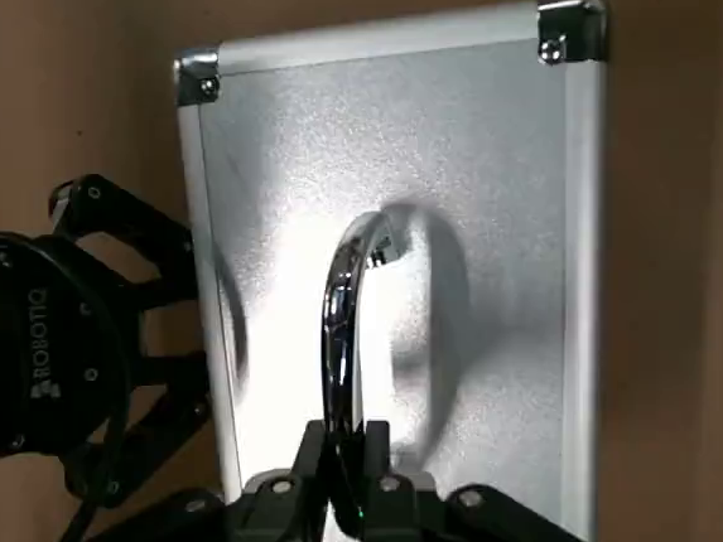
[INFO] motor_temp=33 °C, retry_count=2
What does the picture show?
A black robot gripper holds a curved chrome handle on a silver panel with metal corners, with another black gripper at the left.

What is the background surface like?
A plain brown surface

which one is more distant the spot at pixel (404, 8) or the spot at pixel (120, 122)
The spot at pixel (120, 122)

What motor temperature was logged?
33 °C

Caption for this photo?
Gripper at a shiny handle

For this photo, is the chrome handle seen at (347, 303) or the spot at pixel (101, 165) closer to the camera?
The chrome handle seen at (347, 303)

